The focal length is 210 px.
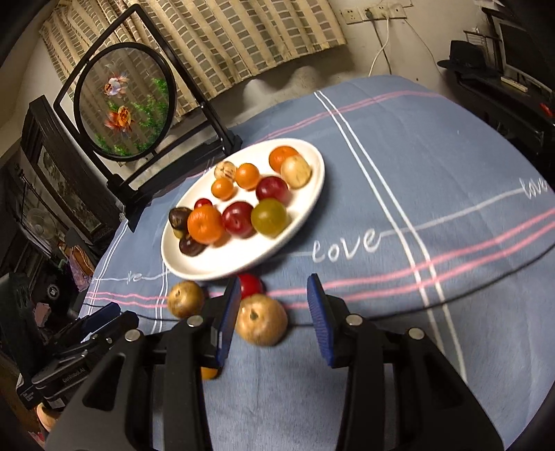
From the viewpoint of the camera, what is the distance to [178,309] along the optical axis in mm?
197

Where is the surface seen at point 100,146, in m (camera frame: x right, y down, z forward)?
(-0.445, -0.206, 0.381)

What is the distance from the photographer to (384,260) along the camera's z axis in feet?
0.516

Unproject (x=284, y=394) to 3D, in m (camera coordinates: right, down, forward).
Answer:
(0.008, 0.129, 0.127)

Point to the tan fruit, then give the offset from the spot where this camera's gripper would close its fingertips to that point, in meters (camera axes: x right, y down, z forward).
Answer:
[260,324], offset (-0.012, 0.039, 0.022)

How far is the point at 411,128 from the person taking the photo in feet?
0.755

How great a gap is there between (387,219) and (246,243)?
15.7 cm

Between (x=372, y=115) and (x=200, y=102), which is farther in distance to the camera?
(x=200, y=102)

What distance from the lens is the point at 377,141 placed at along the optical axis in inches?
9.73

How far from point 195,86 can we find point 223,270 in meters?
0.362

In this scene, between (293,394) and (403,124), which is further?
(403,124)

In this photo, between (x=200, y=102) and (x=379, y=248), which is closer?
(x=379, y=248)

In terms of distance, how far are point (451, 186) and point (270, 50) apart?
2.941ft

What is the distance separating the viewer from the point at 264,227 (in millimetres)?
213

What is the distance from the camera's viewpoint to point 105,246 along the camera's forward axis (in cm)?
145.8

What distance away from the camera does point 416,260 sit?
13.9cm

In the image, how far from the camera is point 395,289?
0.139 meters

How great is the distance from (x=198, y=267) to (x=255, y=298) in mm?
117
